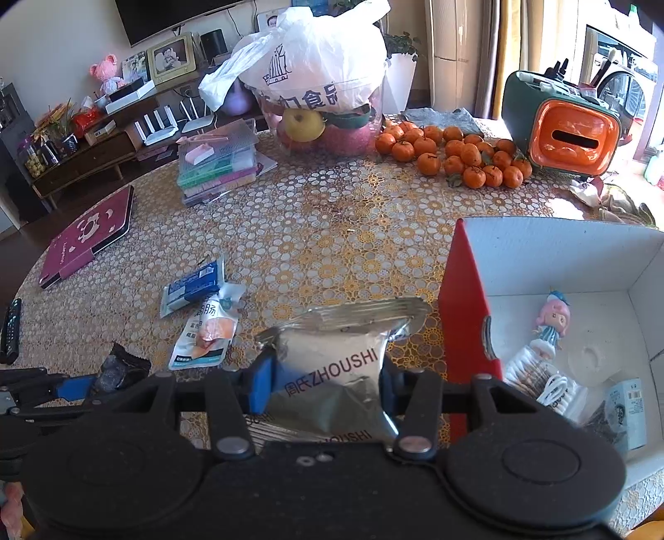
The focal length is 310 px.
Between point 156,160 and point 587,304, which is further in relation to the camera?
point 156,160

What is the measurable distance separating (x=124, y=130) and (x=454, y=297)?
195.0cm

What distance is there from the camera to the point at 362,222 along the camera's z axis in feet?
1.25

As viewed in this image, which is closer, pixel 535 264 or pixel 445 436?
pixel 445 436

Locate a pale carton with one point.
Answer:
[628, 411]

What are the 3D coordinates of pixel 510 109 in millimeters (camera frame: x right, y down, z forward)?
(315, -296, 394)

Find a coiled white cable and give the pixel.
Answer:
(560, 390)

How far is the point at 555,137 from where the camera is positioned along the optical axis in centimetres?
33.7

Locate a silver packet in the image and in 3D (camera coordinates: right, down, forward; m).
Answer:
(336, 365), at (0.005, 0.030, 0.114)

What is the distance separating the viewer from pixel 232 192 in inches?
18.52

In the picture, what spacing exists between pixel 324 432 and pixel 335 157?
1.493 ft

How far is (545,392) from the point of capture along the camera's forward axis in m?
0.20

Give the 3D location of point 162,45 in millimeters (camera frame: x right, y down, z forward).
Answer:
(-982, -1443, 1257)

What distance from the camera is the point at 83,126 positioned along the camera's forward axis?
53.06 inches

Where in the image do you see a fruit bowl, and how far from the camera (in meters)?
(328,129), 0.425 meters

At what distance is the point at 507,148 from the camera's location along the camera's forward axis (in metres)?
0.41

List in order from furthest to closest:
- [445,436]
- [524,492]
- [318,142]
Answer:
[318,142], [445,436], [524,492]

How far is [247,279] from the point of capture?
1.161ft

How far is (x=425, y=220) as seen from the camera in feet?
1.21

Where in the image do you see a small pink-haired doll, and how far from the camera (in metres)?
[551, 324], 0.232 metres

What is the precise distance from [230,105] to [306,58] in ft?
4.49

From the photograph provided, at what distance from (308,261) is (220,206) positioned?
195 mm
